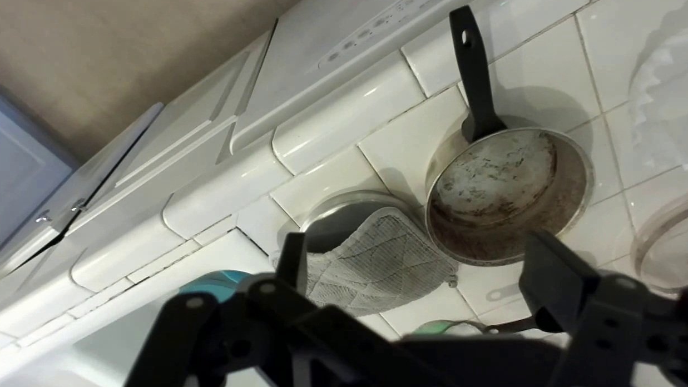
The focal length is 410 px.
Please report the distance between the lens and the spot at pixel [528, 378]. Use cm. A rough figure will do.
8 centimeters

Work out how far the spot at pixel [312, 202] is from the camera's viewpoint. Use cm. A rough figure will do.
45 centimeters

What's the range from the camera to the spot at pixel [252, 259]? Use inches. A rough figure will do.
19 inches

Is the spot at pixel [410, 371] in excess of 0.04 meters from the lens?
yes

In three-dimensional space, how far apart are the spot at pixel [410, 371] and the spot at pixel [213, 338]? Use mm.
55 millimeters

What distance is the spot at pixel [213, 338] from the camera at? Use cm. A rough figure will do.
10 centimeters

